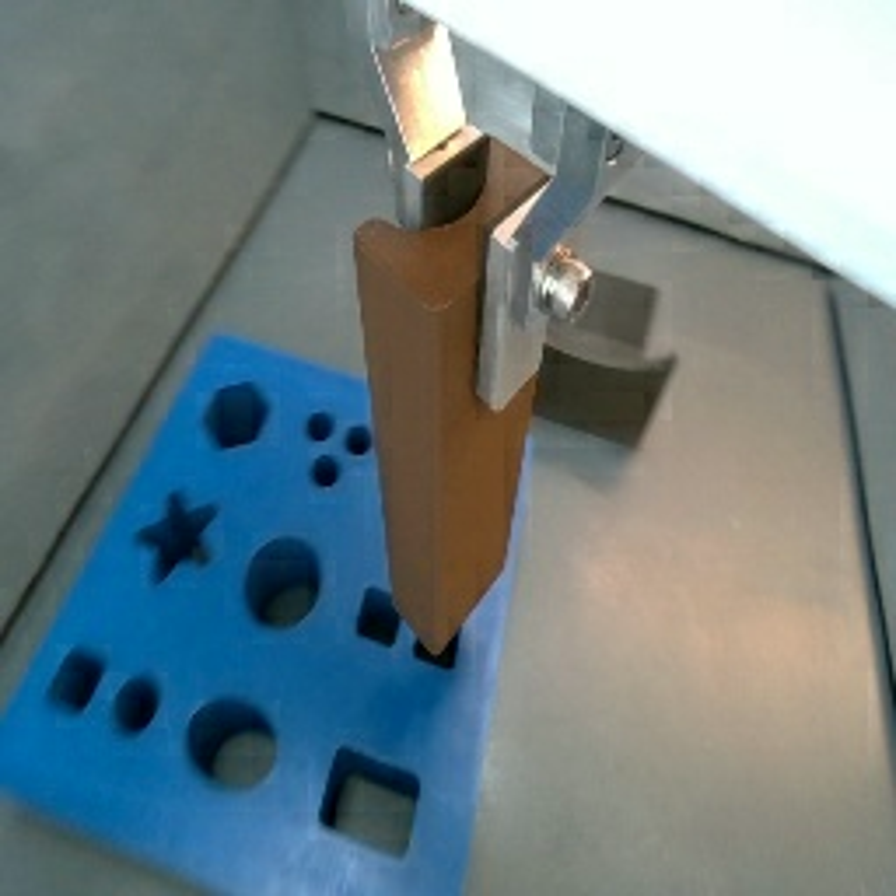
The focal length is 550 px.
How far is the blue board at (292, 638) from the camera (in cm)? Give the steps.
Real size ≈ 22.4 cm
Edge pixels: (97, 551), (484, 723)
Size in pixels = √((484 − 97)² + (723 − 551)²) = 424 px
Depth = focal length × real size / size in pixels = 550 × 22.4 / 424 = 29.1 cm
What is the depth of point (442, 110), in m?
0.131
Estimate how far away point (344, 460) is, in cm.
34.1
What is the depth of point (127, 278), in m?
0.393
